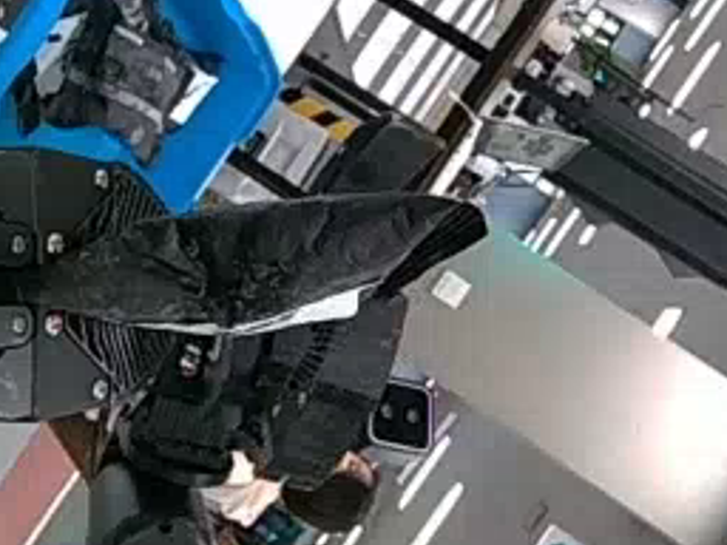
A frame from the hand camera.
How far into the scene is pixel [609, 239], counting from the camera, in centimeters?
About 618.8 cm.
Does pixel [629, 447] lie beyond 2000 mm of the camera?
Yes.
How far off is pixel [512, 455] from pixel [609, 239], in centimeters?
About 253.9 cm.
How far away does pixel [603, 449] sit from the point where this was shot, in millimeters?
About 2515 mm.
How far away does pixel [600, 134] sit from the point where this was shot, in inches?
About 72.5 in.
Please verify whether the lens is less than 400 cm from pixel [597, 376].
Yes.
